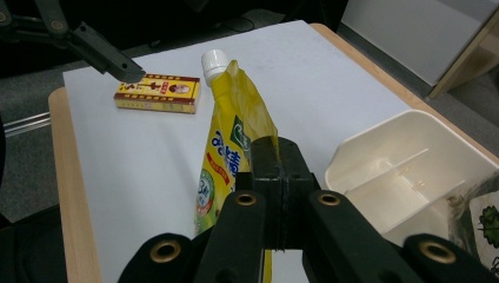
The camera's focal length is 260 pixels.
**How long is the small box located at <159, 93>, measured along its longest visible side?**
12.5 centimetres

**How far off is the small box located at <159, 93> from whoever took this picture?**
38.7 centimetres

